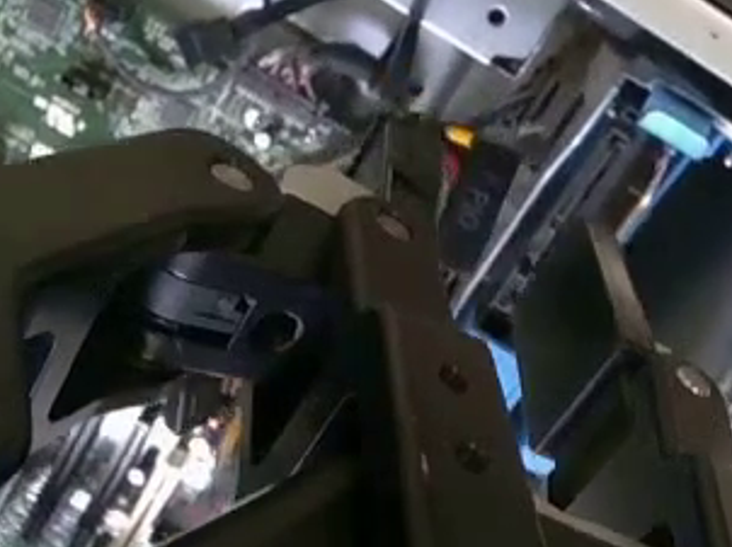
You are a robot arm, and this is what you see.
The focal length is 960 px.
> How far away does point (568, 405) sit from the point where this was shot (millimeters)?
127 mm
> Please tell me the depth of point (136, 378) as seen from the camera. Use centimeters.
10.1 cm
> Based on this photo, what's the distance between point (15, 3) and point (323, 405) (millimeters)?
308 mm
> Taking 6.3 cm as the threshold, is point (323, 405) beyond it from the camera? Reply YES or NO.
YES
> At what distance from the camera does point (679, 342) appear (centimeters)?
27.6 cm
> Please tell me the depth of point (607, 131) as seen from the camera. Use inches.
8.5 in
